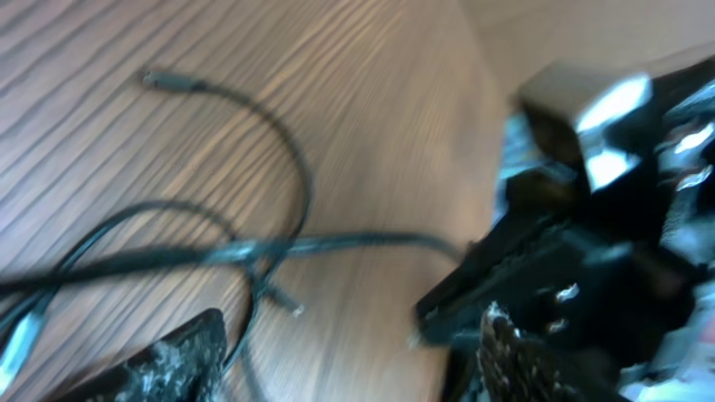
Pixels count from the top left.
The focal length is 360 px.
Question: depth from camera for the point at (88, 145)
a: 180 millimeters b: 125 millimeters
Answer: a

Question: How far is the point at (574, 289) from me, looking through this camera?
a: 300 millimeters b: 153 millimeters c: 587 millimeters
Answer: b

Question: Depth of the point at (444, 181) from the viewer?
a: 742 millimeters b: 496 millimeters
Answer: b

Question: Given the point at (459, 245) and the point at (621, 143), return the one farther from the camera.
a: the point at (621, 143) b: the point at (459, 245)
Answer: b

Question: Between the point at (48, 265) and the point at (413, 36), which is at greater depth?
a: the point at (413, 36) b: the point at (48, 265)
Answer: a

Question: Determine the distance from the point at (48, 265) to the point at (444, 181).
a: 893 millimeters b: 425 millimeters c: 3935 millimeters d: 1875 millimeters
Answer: b

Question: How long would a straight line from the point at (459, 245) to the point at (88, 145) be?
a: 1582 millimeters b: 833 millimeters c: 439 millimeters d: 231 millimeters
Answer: c

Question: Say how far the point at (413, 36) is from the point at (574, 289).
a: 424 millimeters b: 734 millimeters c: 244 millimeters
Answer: a

